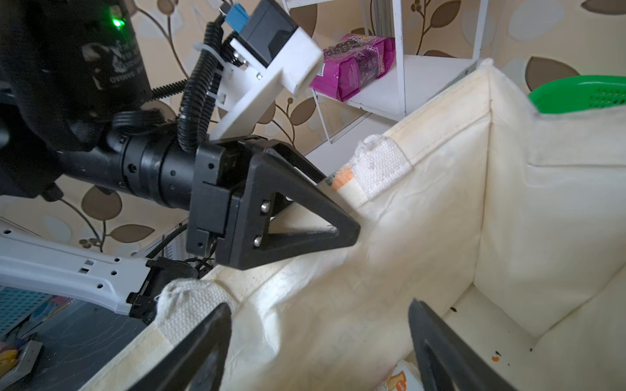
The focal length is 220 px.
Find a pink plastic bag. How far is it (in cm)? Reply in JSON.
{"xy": [359, 60], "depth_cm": 43.2}
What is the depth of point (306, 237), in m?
0.142
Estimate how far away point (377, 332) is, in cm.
23.0
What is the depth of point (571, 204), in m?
0.145
